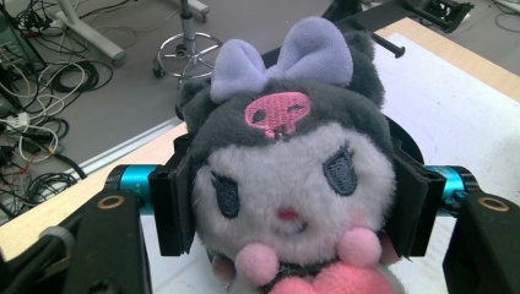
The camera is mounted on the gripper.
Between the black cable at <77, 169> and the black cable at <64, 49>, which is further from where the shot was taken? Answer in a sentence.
In terms of distance to the camera, between the black cable at <64, 49> and the black cable at <77, 169> the larger belongs to the black cable at <64, 49>.
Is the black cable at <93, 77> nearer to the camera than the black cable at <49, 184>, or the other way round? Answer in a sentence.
Comparing the black cable at <49, 184> and the black cable at <93, 77>, the smaller distance from the camera belongs to the black cable at <49, 184>.
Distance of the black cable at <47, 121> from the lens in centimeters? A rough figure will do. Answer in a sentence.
From where the picture was taken, the black cable at <47, 121> is about 111 cm away.
